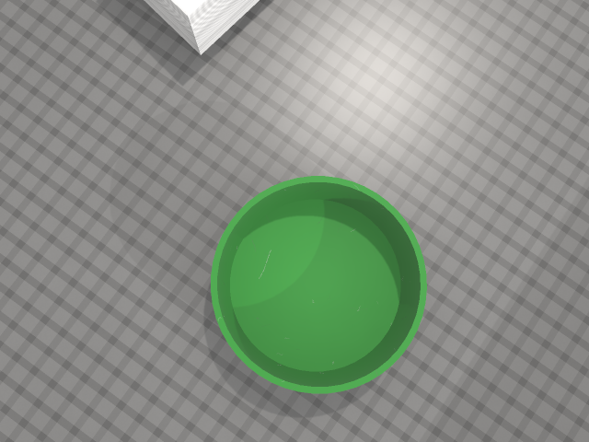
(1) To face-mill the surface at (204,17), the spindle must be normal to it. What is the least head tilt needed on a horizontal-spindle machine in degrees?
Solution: about 0°
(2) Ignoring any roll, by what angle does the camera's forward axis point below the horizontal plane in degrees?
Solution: about 82°
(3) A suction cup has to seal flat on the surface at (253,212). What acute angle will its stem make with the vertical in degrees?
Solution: about 83°
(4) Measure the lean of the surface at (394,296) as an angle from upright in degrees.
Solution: about 89°
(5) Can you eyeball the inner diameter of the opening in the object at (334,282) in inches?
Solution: about 3.7 in
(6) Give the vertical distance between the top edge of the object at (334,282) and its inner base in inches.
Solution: about 1.1 in
